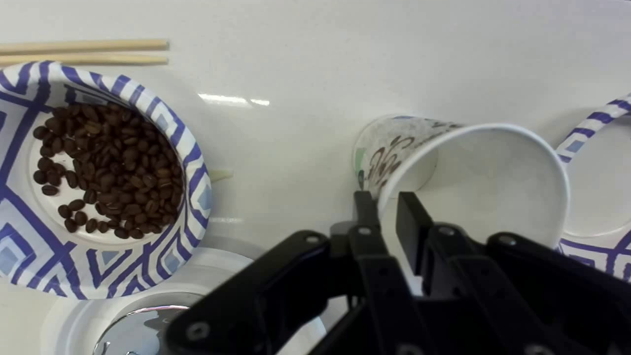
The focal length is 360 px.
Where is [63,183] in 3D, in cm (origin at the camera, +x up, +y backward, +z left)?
(-0.3, -24.6, 17.3)

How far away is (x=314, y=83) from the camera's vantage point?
0.804 ft

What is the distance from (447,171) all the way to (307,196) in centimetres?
10.2

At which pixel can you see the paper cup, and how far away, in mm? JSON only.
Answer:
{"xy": [483, 177], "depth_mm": 220}

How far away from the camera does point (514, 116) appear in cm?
26.2

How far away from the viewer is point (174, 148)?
0.224 meters

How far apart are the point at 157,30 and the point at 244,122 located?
7.7 centimetres

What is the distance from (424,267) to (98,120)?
8.44 inches

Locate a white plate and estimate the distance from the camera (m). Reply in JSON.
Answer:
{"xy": [212, 261], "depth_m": 0.260}

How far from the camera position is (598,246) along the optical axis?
0.294m

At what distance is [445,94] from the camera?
0.833ft

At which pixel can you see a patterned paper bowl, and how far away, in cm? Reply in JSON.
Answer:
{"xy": [64, 266], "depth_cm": 23.8}

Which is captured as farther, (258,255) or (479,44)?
(258,255)

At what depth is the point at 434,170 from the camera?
0.265 meters

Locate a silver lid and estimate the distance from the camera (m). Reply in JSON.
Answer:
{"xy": [153, 325], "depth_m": 0.284}

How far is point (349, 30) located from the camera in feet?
0.775

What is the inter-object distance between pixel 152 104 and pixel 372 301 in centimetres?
17.6

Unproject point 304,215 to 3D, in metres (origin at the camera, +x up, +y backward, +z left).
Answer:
(-0.028, -0.276, 0.011)

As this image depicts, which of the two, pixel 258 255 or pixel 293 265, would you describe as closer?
pixel 293 265

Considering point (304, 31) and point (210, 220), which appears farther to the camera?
point (210, 220)

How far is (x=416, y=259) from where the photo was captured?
0.143 m
